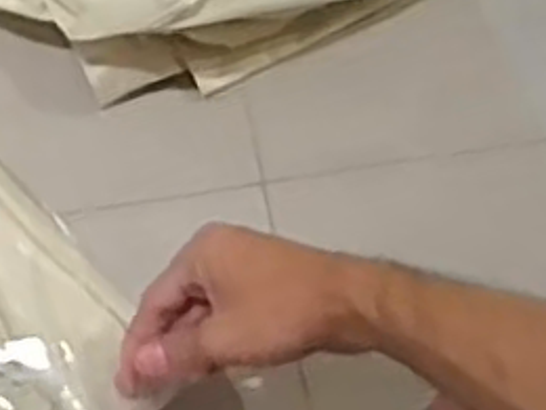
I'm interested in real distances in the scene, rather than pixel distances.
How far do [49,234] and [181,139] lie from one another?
0.374 feet

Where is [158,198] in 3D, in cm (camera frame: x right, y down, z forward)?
(-7.1, -0.4, 74.9)

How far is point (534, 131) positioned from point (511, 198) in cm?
4.3

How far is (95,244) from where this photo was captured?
0.74m

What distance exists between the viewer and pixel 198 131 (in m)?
0.76

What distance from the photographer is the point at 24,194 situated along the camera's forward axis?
70.2 centimetres

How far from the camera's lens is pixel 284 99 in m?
0.76

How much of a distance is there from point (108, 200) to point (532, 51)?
0.28 metres

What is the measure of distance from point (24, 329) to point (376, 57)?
27.6 cm

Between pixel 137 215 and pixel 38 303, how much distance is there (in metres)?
0.10

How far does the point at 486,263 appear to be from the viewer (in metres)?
0.75

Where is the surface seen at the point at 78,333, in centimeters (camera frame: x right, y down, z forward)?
(-10.8, 7.1, 67.0)

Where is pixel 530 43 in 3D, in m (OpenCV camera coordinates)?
(0.158, -0.099, 0.756)

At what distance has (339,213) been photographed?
75.1cm

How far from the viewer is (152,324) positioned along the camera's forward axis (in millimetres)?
631

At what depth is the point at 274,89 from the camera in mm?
766

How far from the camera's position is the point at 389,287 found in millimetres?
539
